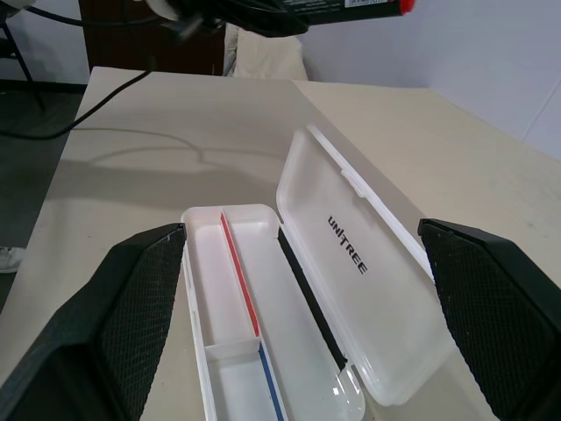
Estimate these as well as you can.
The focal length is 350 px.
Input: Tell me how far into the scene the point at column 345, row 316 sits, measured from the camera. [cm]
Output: 24.8 cm
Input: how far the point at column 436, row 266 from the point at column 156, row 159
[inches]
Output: 14.7 in
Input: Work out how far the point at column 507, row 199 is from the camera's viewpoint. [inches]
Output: 19.6 in
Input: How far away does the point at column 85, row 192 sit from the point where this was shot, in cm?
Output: 33.7 cm
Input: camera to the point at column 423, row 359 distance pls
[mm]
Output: 186 mm
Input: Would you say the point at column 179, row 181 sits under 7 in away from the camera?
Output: Nope
